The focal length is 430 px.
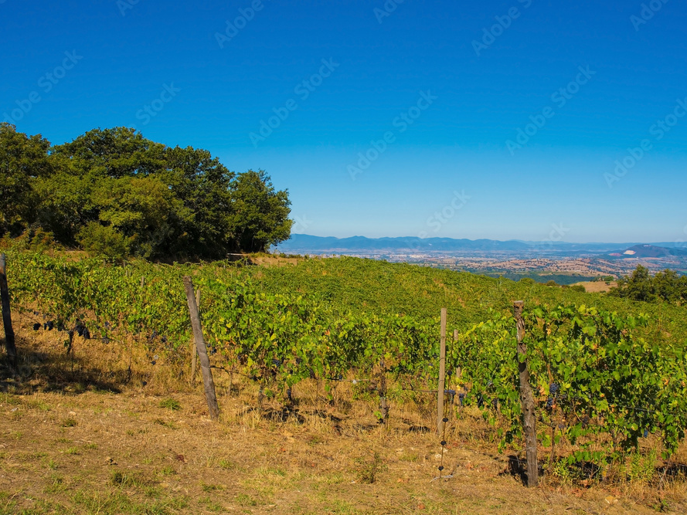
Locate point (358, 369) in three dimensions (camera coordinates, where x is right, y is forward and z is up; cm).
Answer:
(29, 809, -211)

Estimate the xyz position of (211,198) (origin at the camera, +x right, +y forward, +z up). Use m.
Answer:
(-13.21, 42.72, 5.93)

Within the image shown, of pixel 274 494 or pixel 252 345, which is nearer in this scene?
pixel 274 494

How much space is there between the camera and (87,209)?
32919mm

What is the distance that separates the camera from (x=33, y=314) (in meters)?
12.2

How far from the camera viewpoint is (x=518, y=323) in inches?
206

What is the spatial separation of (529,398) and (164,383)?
22.1 feet

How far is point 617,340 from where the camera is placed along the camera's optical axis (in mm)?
5409

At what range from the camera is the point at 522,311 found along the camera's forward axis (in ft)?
17.4

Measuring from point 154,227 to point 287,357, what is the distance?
33.0 m

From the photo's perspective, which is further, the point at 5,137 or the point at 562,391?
the point at 5,137

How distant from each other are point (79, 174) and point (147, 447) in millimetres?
38603

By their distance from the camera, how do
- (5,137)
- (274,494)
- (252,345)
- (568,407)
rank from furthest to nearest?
1. (5,137)
2. (252,345)
3. (568,407)
4. (274,494)

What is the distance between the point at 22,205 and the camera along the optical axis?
30.8 meters

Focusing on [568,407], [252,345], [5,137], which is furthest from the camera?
[5,137]

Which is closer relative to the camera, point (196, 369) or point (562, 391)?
point (562, 391)

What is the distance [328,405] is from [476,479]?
131 inches

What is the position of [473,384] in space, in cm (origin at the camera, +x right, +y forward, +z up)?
(186, 617, -183)

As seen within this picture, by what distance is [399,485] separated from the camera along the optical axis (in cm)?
532

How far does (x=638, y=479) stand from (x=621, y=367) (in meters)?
1.41

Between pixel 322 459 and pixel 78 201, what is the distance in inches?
1350

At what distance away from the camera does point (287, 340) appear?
7.72 meters

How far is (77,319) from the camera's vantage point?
988cm
